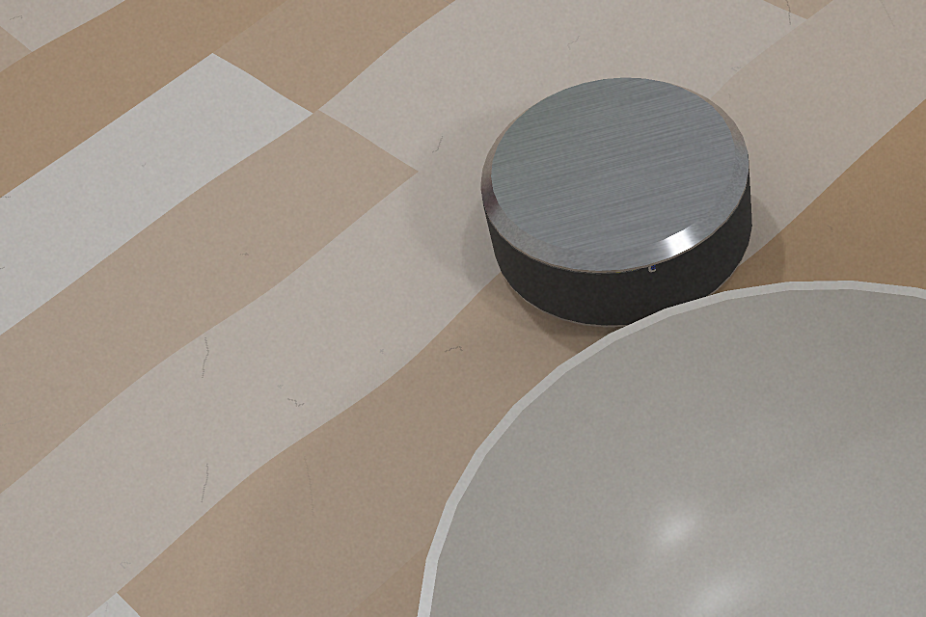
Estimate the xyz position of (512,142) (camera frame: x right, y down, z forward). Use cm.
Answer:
(1.6, -5.4, 53.2)

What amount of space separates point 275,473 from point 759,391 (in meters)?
0.152

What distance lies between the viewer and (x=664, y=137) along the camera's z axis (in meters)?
0.522

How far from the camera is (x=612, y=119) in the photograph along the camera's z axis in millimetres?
531

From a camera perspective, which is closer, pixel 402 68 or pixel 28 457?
pixel 28 457

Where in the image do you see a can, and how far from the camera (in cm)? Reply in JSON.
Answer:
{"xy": [617, 201], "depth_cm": 50.7}

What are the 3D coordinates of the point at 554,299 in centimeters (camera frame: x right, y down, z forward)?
(2.8, -0.3, 51.4)

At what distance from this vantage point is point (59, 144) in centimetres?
62.4

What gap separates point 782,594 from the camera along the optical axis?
0.446m

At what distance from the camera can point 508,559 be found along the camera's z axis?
1.396 ft

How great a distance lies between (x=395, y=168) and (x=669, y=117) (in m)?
0.107

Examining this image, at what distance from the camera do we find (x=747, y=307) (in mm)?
435

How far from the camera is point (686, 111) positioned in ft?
1.731

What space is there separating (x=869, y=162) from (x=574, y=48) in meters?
0.122

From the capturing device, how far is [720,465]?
45.3 centimetres

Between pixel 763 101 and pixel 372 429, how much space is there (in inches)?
7.23

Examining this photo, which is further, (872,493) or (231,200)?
(231,200)

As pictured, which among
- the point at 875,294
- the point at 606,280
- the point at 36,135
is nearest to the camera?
the point at 875,294
